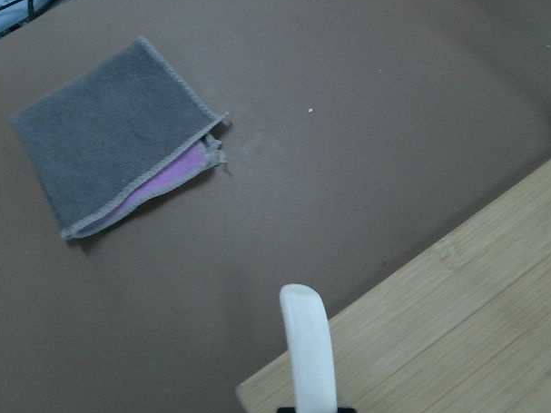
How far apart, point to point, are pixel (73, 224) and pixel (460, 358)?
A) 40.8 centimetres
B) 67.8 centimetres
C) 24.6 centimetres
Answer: C
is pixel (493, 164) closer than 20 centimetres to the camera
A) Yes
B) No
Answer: B
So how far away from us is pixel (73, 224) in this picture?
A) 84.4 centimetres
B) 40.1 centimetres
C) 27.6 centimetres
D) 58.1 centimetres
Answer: C
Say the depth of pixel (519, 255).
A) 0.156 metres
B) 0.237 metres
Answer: B
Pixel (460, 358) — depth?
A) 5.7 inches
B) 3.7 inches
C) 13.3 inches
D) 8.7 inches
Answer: D
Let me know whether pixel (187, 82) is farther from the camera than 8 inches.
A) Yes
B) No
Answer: A
